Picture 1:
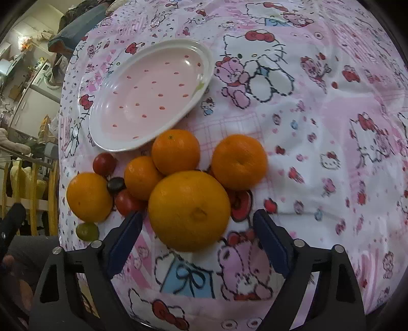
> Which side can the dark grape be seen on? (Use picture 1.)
left
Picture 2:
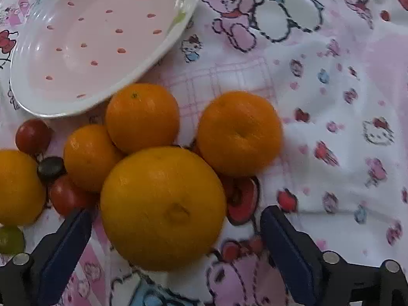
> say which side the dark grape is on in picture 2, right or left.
left
